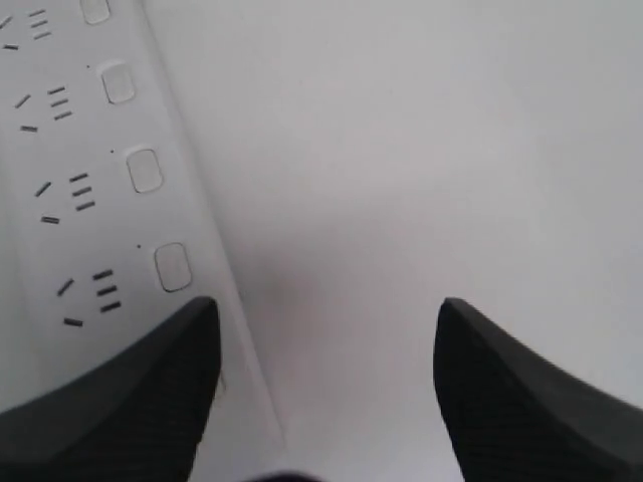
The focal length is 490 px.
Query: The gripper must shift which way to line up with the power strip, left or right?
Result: left
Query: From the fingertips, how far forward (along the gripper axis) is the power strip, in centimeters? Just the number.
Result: 7.4
